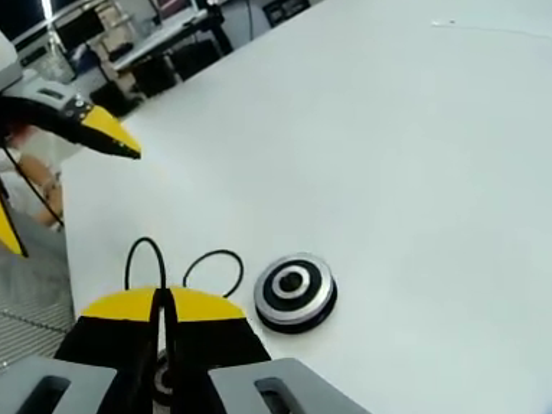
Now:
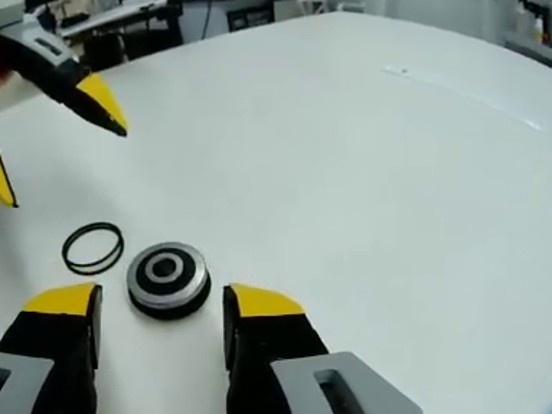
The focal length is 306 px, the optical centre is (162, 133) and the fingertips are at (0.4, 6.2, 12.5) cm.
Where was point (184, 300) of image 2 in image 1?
[314, 313]
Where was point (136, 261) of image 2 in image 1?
[261, 279]
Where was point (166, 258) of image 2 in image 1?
[291, 272]
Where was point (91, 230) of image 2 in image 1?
[205, 257]
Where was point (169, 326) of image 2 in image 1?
[299, 340]
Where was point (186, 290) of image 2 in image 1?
[315, 302]
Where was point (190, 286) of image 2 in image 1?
[319, 297]
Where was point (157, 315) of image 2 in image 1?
[287, 330]
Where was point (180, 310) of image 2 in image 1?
[309, 323]
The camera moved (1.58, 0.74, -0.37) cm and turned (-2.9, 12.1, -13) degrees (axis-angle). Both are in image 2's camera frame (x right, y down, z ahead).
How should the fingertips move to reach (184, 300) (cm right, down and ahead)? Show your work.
Same point in image 1: (314, 313)
Lens distortion: too large to triangulate
Estimated depth ≈ 12.9 cm
Right of the camera ≈ 1.1 cm
Down from the camera ≈ 7.9 cm
Offset = (right, down, depth) − fingertips = (1.1, 7.9, 12.9) − (0.4, 6.2, 12.5) = (0.7, 1.7, 0.4) cm
Between the fingers? maybe
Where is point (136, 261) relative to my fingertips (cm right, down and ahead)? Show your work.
Same point in image 1: (261, 279)
Lens distortion: too large to triangulate
Estimated depth ≈ 15.3 cm
Right of the camera ≈ -1.4 cm
Down from the camera ≈ 6.8 cm
Offset = (right, down, depth) − fingertips = (-1.4, 6.8, 15.3) − (0.4, 6.2, 12.5) = (-1.8, 0.6, 2.8) cm
Between the fingers? no
